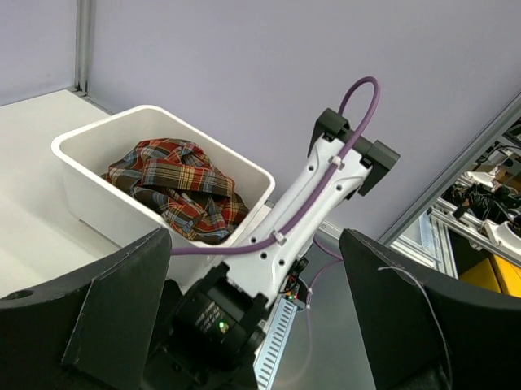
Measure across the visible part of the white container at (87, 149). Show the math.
Actual span ~ 29.5 cm
Edge pixels: (116, 244), (187, 123)
Apparent span = sqrt((187 - 116)**2 + (244 - 123)**2) = 140 px
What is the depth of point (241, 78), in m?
0.796
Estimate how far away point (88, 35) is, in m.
0.887
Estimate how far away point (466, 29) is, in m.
0.595
